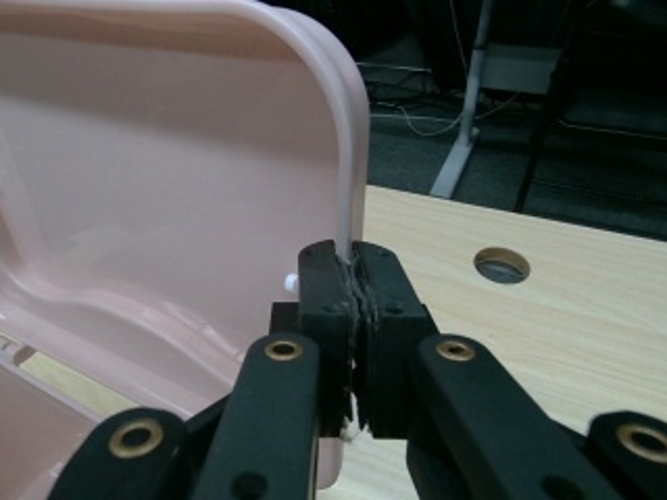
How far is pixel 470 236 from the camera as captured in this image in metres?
0.465

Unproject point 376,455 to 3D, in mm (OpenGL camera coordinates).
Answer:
(28, -137, -302)

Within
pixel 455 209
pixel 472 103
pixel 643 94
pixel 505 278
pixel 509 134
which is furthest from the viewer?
pixel 509 134

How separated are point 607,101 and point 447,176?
22.40 inches

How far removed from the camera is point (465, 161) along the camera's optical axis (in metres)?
1.672

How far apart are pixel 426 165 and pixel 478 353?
1695 mm

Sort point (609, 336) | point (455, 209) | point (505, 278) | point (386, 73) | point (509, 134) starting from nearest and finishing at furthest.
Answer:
point (609, 336) < point (505, 278) < point (455, 209) < point (509, 134) < point (386, 73)

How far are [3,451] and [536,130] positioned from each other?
1.241 m

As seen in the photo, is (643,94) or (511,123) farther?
(511,123)

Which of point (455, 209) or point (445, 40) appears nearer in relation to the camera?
point (455, 209)

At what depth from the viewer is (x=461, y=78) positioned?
1.942 metres

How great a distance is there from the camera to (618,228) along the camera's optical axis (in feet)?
4.616

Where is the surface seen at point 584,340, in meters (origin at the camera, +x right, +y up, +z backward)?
(0.197, -0.072, -0.369)

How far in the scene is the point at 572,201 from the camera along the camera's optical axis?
1508 millimetres

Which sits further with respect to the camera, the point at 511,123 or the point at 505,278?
the point at 511,123

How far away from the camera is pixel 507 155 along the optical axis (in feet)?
5.670

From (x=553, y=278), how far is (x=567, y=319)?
0.047m

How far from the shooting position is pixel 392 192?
525 millimetres

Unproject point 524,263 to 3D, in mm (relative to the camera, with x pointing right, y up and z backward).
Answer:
(180, -13, -440)

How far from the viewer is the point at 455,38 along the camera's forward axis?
1.790m

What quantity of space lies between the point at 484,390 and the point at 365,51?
2344 mm

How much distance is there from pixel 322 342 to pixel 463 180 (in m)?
1.625

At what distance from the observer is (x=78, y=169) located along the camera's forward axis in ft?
0.612
